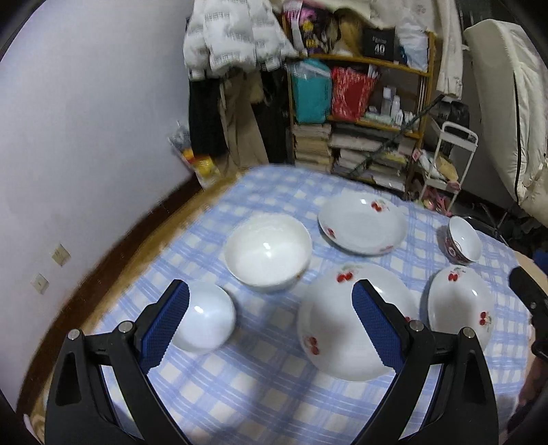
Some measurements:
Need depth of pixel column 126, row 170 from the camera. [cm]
88
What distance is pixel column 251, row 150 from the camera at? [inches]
44
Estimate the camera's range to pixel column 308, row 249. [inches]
12
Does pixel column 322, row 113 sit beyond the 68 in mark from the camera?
nope
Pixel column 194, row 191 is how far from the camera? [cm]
132
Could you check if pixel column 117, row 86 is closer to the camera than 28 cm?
nope
